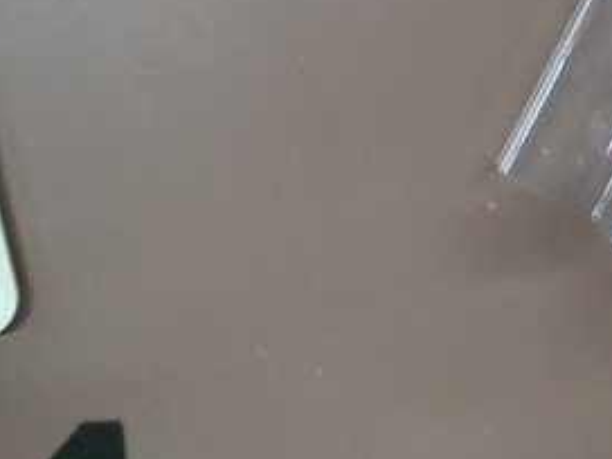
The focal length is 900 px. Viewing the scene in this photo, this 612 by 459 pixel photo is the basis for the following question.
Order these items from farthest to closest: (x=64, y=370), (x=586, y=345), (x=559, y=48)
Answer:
1. (x=64, y=370)
2. (x=586, y=345)
3. (x=559, y=48)

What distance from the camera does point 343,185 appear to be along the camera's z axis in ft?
2.036

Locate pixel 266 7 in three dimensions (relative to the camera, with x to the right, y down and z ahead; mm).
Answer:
(-27, -148, 597)

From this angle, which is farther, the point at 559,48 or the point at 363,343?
the point at 363,343

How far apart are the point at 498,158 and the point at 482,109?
3.6cm

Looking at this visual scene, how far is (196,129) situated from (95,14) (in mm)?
101

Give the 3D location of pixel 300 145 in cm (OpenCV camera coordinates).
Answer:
(-0.4, -5.8, 61.8)

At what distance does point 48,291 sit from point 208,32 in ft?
0.710

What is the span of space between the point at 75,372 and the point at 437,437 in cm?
26.2

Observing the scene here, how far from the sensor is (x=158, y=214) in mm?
646

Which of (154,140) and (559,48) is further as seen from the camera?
(154,140)

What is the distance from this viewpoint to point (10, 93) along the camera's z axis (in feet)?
2.099

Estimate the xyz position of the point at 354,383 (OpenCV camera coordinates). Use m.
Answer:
(0.036, 0.109, 0.657)

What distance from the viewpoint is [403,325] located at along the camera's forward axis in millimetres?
640

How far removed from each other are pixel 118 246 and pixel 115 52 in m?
0.135

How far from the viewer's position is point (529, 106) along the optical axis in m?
0.585

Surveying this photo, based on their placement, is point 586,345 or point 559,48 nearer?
point 559,48

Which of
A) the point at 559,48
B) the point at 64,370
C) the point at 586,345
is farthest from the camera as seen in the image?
the point at 64,370

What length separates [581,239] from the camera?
1.988 feet

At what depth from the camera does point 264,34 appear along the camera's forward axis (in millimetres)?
602

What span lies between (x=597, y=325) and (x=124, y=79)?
1.210 feet

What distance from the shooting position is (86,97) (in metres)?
0.633

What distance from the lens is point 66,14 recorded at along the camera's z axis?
62.0 cm
